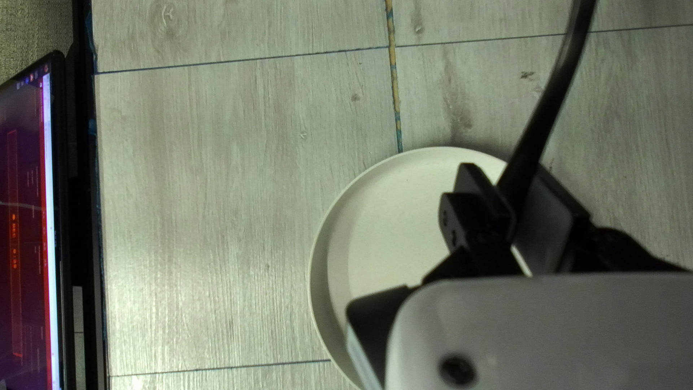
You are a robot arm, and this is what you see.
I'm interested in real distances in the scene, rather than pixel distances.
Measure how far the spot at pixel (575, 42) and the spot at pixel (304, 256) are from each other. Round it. Around 0.30 metres.
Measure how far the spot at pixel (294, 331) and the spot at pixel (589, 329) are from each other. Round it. Around 0.34 metres.
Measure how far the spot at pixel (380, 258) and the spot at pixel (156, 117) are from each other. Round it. Around 0.27 metres.
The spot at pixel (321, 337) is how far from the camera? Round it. It's about 0.36 metres away.
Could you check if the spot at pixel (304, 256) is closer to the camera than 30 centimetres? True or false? False.
